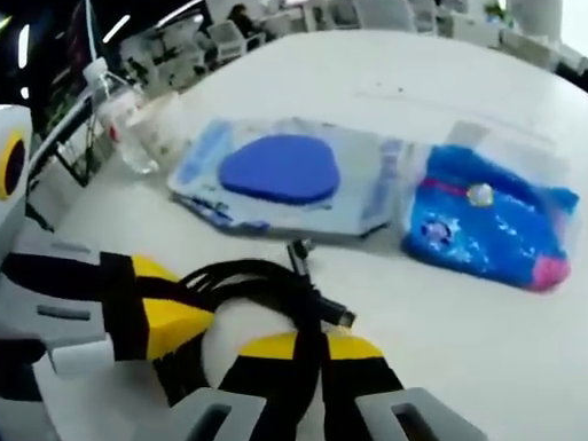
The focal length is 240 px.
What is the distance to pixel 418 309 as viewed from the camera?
0.118 meters

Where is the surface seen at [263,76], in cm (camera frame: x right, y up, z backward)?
(-6.5, 28.8, -42.2)

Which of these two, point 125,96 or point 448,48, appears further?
point 448,48

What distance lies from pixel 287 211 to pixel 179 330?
107 millimetres

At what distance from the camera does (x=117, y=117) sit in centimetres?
21.7

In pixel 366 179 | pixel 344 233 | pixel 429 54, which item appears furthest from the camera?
pixel 429 54

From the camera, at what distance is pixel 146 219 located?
227mm

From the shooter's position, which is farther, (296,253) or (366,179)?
(366,179)

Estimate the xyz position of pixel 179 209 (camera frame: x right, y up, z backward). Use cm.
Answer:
(-11.2, 1.2, -22.0)

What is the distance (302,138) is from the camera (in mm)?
214

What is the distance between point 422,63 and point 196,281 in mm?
492

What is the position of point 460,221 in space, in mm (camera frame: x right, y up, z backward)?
(105, 0, -129)

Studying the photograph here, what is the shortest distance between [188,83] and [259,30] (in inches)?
68.42

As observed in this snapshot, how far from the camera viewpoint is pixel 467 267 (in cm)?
11.9

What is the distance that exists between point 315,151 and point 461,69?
395mm

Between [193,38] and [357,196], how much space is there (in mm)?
3837

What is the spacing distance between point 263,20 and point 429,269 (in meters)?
3.479

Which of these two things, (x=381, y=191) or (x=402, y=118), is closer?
(x=381, y=191)

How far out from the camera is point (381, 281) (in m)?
0.134

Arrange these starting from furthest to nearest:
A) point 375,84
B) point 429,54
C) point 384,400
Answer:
point 429,54
point 375,84
point 384,400

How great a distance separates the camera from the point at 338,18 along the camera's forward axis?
5.637 feet

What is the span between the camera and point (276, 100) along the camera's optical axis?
321mm

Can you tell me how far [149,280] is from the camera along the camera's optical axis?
0.397 ft
